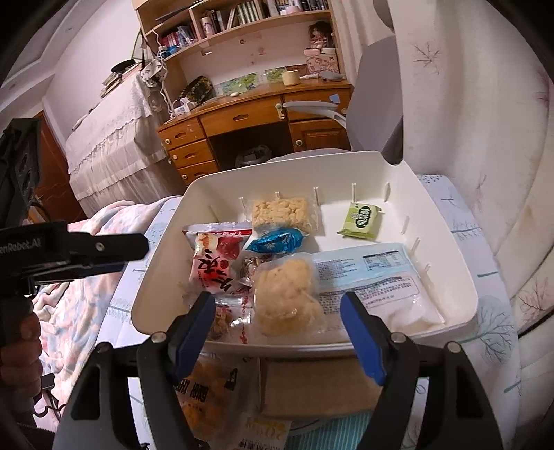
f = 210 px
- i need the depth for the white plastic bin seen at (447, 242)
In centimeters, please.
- That's 15cm.
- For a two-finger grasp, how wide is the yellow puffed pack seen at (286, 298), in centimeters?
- Somewhere near 6cm.
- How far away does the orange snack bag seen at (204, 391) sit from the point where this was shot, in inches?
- Somewhere near 6in.
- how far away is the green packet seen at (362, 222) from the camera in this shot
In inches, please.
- The depth is 11in.
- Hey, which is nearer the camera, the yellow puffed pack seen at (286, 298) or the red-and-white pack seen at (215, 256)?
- That's the yellow puffed pack.
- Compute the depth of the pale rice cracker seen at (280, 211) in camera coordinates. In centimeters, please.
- The camera is 30cm from the pale rice cracker seen at (280, 211).
